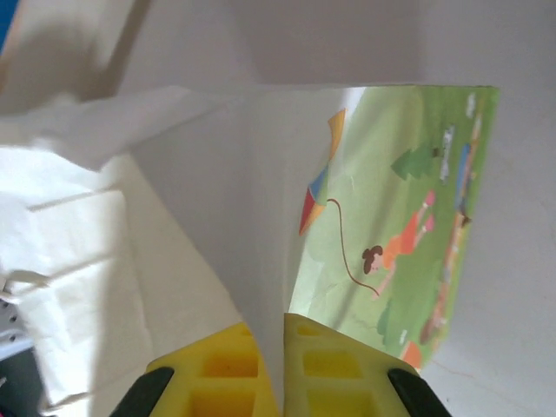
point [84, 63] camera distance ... 56 centimeters
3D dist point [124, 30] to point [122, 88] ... 10 centimeters
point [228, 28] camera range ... 46 centimeters
